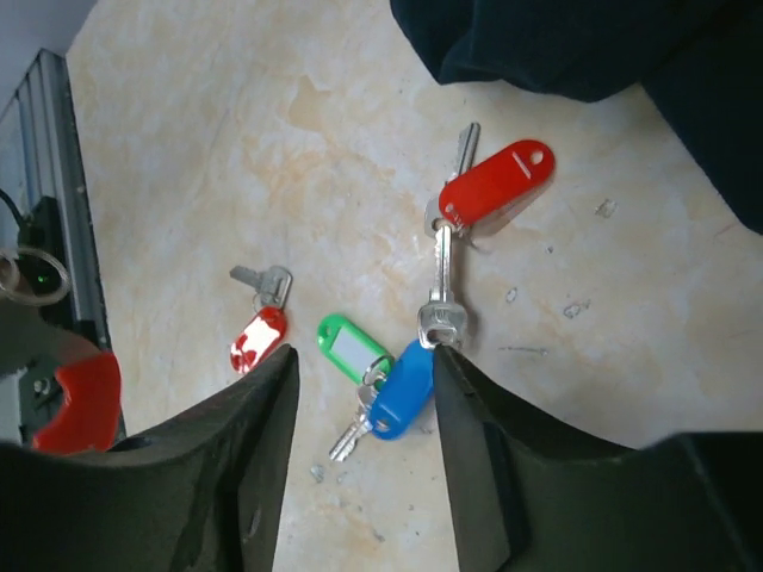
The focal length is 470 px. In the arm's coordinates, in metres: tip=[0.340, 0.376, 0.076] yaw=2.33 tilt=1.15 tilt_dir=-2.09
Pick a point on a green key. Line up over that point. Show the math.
Green key: pixel (352, 346)
Where the gripper would land: (448, 360)
Error right in the image ≈ -0.049 m
Error up in the image ≈ 0.008 m
Image right, in the arm's axes = (cos(yaw), sin(yaw)) = (cos(2.33), sin(2.33)) = (-0.688, 0.725)
Image up, in the arm's axes = (-sin(yaw), cos(yaw)) = (-0.725, -0.688)
Move = error right * image right + error up * image up = -0.049 * (-0.688, 0.725) + 0.008 * (-0.725, -0.688) = (0.028, -0.041) m
Target = tip + move = (0.340, 0.376) + (0.028, -0.041) = (0.368, 0.335) m
Length of the move = sqrt(0.028^2 + (-0.041)^2) = 0.050 m
Lined up already (within 0.02 m)? 0.050 >= 0.02, so no
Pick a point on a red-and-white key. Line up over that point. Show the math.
Red-and-white key: pixel (256, 340)
Where the gripper would land: (448, 360)
Error right in the image ≈ -0.117 m
Error up in the image ≈ 0.015 m
Image right, in the arm's axes = (cos(yaw), sin(yaw)) = (cos(2.33), sin(2.33)) = (-0.688, 0.725)
Image up, in the arm's axes = (-sin(yaw), cos(yaw)) = (-0.725, -0.688)
Move = error right * image right + error up * image up = -0.117 * (-0.688, 0.725) + 0.015 * (-0.725, -0.688) = (0.070, -0.095) m
Target = tip + move = (0.340, 0.376) + (0.070, -0.095) = (0.410, 0.281) m
Length of the move = sqrt(0.070^2 + (-0.095)^2) = 0.118 m
Lined up already (within 0.02 m)? 0.118 >= 0.02, so no
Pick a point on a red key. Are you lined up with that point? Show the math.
Red key: pixel (495, 179)
Where the gripper would land: (448, 360)
Error right in the image ≈ 0.026 m
Error up in the image ≈ 0.073 m
Image right, in the arm's axes = (cos(yaw), sin(yaw)) = (cos(2.33), sin(2.33)) = (-0.688, 0.725)
Image up, in the arm's axes = (-sin(yaw), cos(yaw)) = (-0.725, -0.688)
Move = error right * image right + error up * image up = 0.026 * (-0.688, 0.725) + 0.073 * (-0.725, -0.688) = (-0.071, -0.031) m
Target = tip + move = (0.340, 0.376) + (-0.071, -0.031) = (0.269, 0.345) m
Length of the move = sqrt((-0.071)^2 + (-0.031)^2) = 0.077 m
Lined up (within 0.02 m)? 0.077 >= 0.02, so no
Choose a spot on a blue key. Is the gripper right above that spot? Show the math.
Blue key: pixel (404, 386)
Where the gripper would land: (448, 360)
Error right in the image ≈ -0.015 m
Error up in the image ≈ -0.010 m
Image right, in the arm's axes = (cos(yaw), sin(yaw)) = (cos(2.33), sin(2.33)) = (-0.688, 0.725)
Image up, in the arm's axes = (-sin(yaw), cos(yaw)) = (-0.725, -0.688)
Move = error right * image right + error up * image up = -0.015 * (-0.688, 0.725) + (-0.010) * (-0.725, -0.688) = (0.018, -0.004) m
Target = tip + move = (0.340, 0.376) + (0.018, -0.004) = (0.358, 0.372) m
Length of the move = sqrt(0.018^2 + (-0.004)^2) = 0.018 m
Lined up (within 0.02 m)? 0.018 < 0.02, so yes
